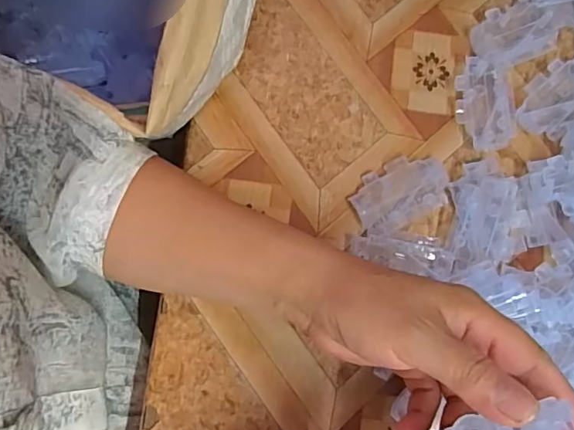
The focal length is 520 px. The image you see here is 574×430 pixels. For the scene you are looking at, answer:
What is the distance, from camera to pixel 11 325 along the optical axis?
247 millimetres

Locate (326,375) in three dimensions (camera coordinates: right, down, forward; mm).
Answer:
(26, 105, 337)

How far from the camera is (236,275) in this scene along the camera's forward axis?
11.23 inches

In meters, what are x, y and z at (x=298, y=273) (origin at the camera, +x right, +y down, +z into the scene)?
(0.006, 0.030, 0.262)

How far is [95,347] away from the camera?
0.34 m

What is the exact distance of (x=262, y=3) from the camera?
0.39m

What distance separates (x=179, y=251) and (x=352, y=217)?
121 millimetres

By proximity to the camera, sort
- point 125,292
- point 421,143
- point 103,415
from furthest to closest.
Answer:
point 125,292 → point 421,143 → point 103,415

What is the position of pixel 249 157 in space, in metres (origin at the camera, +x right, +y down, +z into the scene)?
(-0.026, -0.040, 0.364)

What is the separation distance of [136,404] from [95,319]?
7.5cm

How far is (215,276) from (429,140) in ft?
0.61

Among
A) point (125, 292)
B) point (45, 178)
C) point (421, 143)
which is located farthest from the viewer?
point (125, 292)

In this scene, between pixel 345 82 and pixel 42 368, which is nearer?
pixel 42 368

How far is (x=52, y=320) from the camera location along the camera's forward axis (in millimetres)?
297

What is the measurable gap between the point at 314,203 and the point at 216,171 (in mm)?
71

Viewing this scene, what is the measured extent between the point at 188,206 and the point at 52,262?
0.09 meters

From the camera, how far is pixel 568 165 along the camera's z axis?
344 millimetres

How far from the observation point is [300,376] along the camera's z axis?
33.8 cm

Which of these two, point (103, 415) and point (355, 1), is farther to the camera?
point (355, 1)

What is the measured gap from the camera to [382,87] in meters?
0.38

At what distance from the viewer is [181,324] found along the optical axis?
1.121 ft

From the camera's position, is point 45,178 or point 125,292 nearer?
point 45,178

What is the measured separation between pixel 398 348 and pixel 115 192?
0.593 feet
